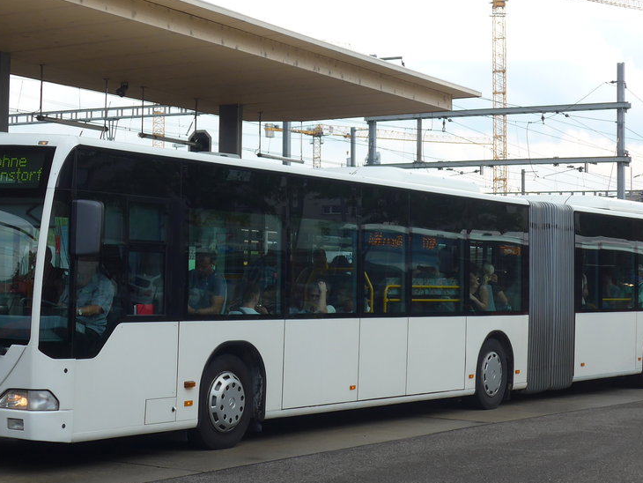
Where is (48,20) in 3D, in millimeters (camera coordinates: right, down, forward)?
(-4286, -3455, 17992)

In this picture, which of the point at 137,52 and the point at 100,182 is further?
the point at 137,52

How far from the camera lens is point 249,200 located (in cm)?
1192

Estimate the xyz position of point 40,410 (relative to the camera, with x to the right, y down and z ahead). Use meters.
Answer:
(-2.31, 1.38, 9.57)

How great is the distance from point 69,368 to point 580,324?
1072 centimetres

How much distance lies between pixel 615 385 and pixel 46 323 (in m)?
13.9

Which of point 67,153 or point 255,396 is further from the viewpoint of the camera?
point 255,396

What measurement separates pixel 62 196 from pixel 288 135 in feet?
83.5

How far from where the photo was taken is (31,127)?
4492 cm

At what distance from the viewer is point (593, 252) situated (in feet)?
61.6

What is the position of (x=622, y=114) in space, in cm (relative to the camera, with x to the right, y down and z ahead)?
(902, -382, 3497)

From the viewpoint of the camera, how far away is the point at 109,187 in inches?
403

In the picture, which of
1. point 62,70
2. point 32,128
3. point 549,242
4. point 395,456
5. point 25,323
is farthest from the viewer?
point 32,128

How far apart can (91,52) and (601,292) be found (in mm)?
9650

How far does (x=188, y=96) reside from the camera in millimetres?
25114

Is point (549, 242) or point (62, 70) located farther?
point (62, 70)

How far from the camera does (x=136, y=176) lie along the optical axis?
1052 cm

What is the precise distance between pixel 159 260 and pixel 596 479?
4307 millimetres

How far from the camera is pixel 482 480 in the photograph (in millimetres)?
9890

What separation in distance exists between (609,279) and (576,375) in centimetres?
187

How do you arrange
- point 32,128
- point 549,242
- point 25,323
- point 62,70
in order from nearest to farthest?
point 25,323 < point 549,242 < point 62,70 < point 32,128

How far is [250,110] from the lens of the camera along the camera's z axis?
27.0 meters

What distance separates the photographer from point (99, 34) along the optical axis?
19042mm
